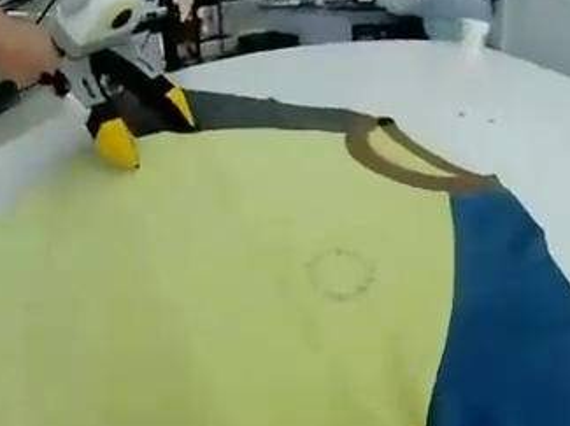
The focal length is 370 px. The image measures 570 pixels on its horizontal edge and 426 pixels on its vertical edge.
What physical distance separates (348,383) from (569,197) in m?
0.237

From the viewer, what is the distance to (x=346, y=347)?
142 millimetres

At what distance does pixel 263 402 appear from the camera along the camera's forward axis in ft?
0.413

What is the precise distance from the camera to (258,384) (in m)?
0.132

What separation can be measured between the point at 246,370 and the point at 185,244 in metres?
0.094

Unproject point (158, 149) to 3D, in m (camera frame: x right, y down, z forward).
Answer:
(-0.118, -0.062, 0.330)

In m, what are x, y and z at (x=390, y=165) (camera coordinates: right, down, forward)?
(0.075, -0.036, 0.263)

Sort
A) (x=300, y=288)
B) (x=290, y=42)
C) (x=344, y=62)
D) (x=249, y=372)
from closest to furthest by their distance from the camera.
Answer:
(x=249, y=372), (x=300, y=288), (x=344, y=62), (x=290, y=42)

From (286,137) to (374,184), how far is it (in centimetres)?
10.6

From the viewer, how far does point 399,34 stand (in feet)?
6.758

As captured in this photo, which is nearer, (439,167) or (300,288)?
(300,288)

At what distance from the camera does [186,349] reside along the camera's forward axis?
15.0cm

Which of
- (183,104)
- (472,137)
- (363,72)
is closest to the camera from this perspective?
(472,137)

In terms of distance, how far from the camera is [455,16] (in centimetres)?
166.6

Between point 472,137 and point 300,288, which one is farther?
point 472,137

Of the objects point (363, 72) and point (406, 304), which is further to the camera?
point (363, 72)

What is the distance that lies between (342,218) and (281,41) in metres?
2.663

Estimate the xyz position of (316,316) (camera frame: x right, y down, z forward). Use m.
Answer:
(0.014, 0.045, 0.158)

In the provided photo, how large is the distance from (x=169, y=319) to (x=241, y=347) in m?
0.041

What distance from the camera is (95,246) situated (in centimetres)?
22.2

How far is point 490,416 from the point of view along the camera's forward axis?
10.6 centimetres

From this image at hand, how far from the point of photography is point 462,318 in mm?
145

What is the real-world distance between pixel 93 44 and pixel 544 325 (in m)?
0.393
